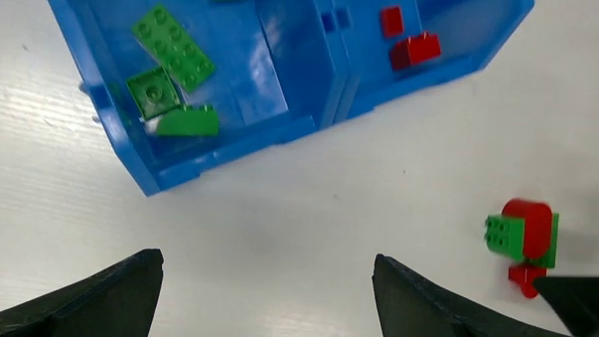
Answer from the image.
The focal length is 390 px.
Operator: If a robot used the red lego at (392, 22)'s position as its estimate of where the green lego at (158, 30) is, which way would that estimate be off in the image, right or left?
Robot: right
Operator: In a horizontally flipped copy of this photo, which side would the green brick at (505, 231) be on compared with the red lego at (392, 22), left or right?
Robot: left
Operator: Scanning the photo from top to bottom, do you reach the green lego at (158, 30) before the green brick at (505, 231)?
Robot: yes
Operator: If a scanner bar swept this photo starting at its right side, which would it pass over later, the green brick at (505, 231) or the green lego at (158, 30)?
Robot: the green lego
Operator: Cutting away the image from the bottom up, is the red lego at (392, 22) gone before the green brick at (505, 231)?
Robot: no
